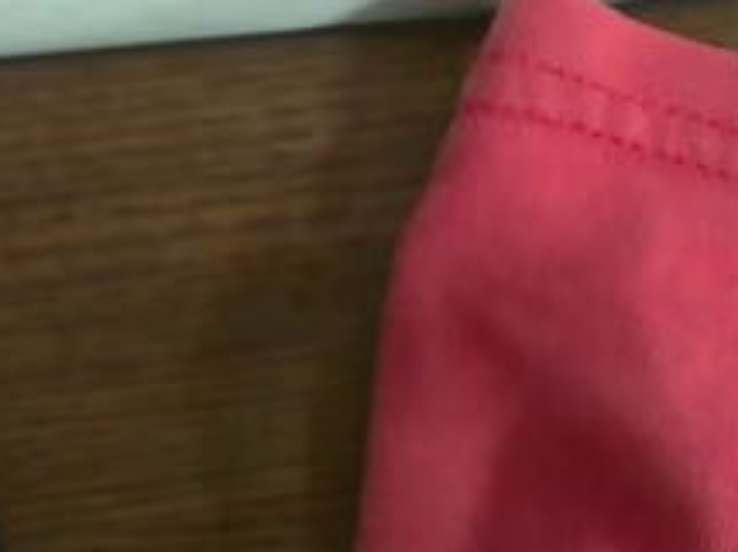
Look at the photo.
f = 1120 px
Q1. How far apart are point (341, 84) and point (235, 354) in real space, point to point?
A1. 3.6 centimetres

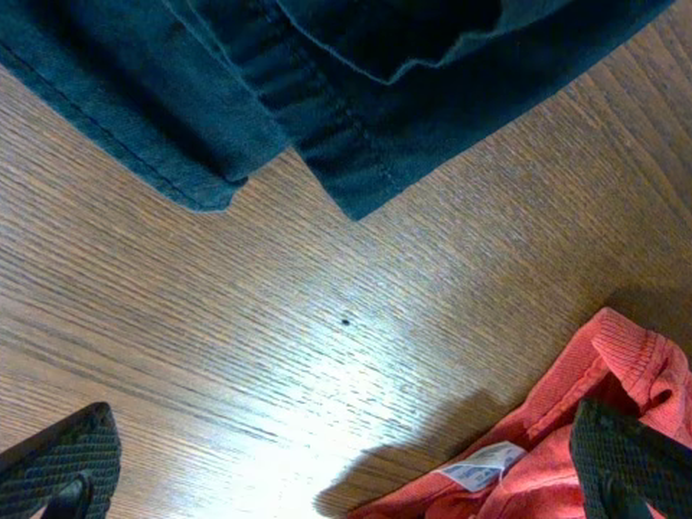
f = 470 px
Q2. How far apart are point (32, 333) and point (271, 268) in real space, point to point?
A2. 7.9 centimetres

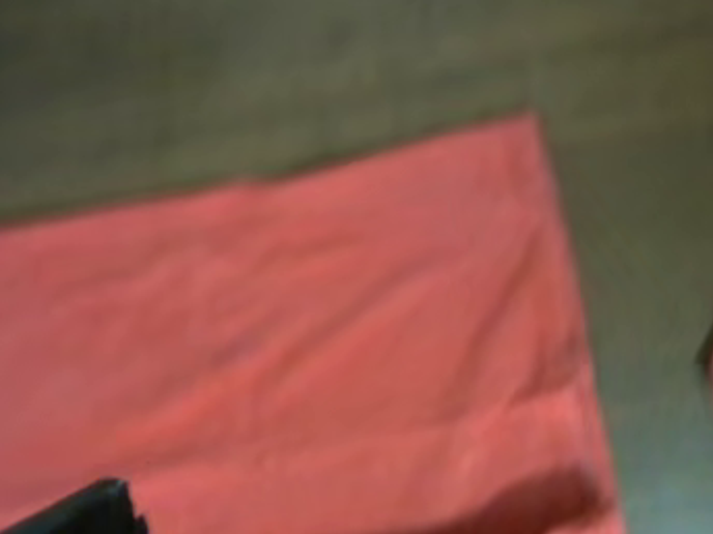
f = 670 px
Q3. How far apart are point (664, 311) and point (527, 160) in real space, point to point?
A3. 10.1 centimetres

